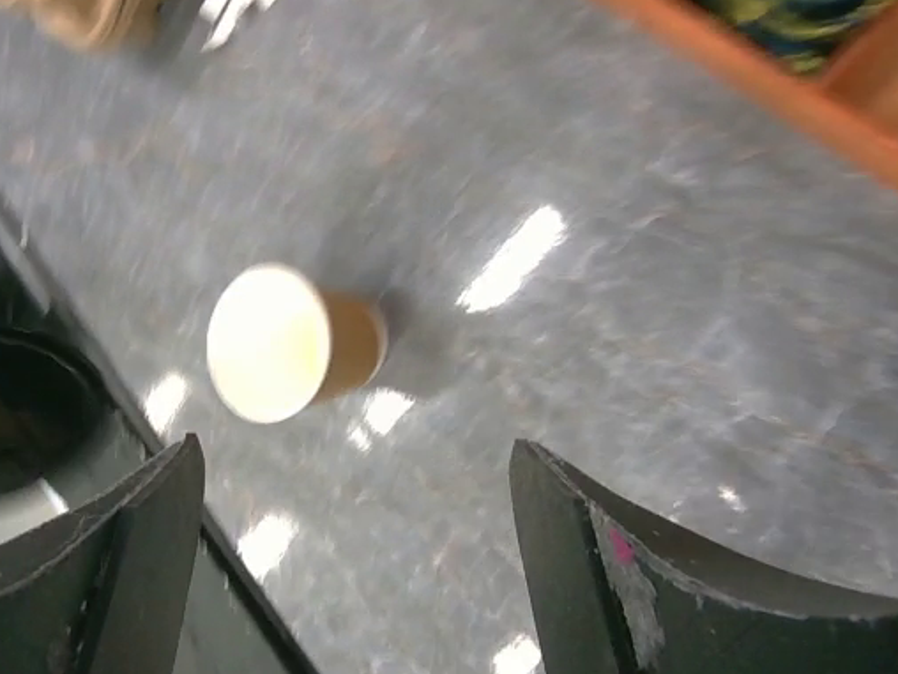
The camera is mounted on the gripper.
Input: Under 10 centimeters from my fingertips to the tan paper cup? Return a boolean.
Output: False
